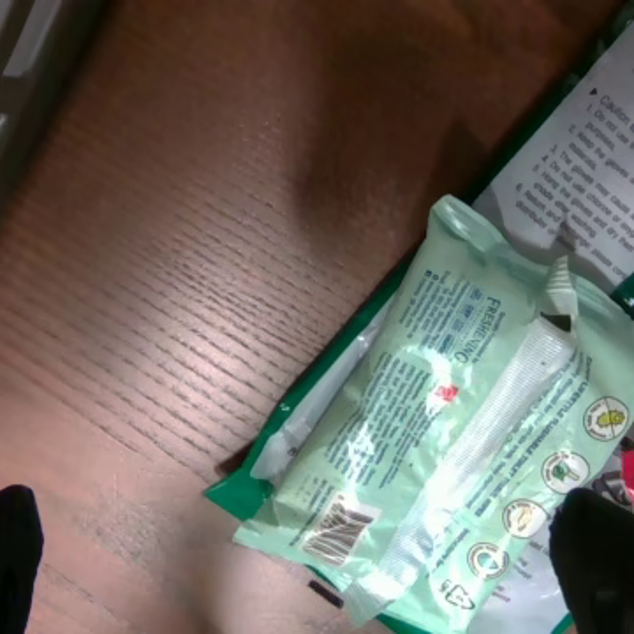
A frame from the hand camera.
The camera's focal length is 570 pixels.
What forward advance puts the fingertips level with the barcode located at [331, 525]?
2.4 inches.
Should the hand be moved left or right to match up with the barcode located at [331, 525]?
Right.
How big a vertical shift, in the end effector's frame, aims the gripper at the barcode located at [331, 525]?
Down by 2.6 inches.
